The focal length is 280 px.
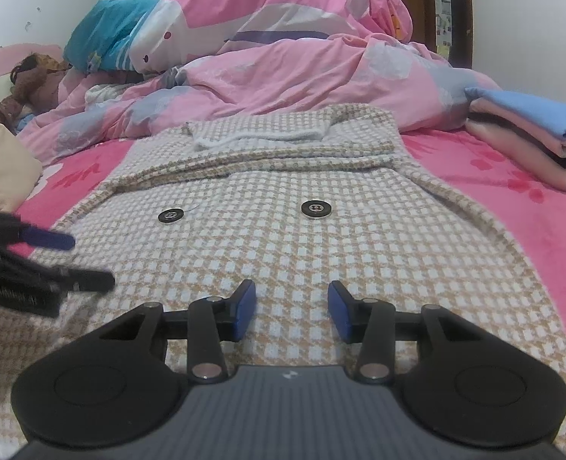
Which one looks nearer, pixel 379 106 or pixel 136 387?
pixel 136 387

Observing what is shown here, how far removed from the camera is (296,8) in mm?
521

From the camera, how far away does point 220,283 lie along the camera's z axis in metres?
0.172

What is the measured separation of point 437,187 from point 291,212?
0.153m

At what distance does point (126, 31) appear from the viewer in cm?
59.3

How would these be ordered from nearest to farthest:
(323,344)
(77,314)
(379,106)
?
(323,344) < (77,314) < (379,106)

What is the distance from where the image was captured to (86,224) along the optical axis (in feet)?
0.924

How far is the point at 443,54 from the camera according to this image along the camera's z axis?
2.112m

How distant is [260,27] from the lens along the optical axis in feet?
1.842

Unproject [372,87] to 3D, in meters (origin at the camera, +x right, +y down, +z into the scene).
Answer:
(0.169, -0.272, 0.477)

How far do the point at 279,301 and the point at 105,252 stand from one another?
17.8cm

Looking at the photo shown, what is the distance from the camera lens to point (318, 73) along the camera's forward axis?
1.640 ft

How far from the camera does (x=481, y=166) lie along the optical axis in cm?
35.5

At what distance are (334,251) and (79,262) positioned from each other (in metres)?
0.233

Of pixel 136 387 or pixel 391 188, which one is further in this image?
pixel 391 188

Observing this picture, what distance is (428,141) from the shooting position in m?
0.437

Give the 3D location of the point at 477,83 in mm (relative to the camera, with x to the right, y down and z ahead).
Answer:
(443, -330, 475)

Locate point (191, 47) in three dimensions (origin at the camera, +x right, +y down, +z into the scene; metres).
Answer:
(-0.243, -0.476, 0.608)

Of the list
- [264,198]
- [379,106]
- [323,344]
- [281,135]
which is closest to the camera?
[323,344]

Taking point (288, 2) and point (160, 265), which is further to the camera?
point (288, 2)

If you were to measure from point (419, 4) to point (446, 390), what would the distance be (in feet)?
9.310

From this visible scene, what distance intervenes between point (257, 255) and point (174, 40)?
0.696 m

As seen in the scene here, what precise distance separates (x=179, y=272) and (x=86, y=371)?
0.449 ft
